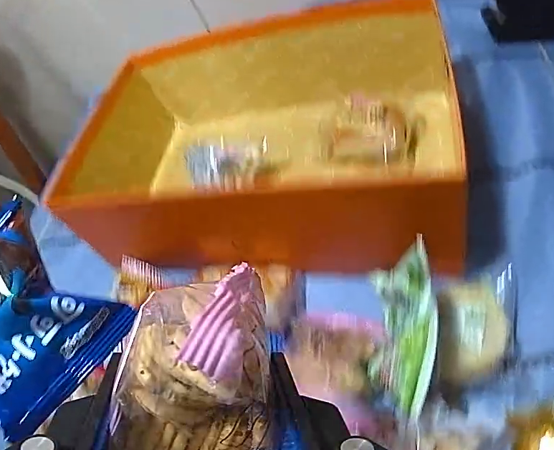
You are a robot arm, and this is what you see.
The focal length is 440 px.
Can you tell how far the box located at column 269, row 224 is from the camera? A rough figure will do. If it isn't there, say 'n/a'.
30 cm
Where along the depth axis is the spot at column 259, row 112, counting from the camera? A rough figure will do.
49 cm
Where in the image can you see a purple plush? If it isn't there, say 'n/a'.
n/a
